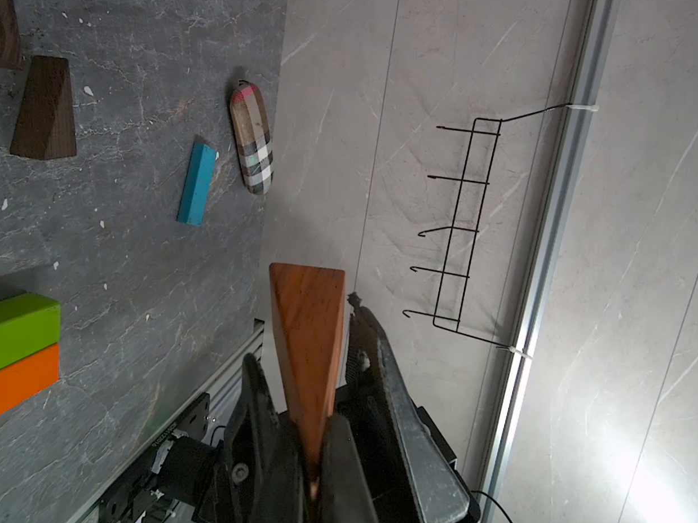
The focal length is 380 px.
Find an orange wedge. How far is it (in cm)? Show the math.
Pixel: (307, 327)
Opposite edges: (307, 266), (307, 478)
Span in the image = 478 - 266 = 212 px
Actual span ~ 5.0 cm
Depth = focal length * actual span / span in the image = 380 * 5.0 / 212 = 9.0 cm
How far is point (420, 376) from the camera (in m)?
0.707
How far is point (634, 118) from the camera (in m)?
0.554
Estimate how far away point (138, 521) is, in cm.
47.0
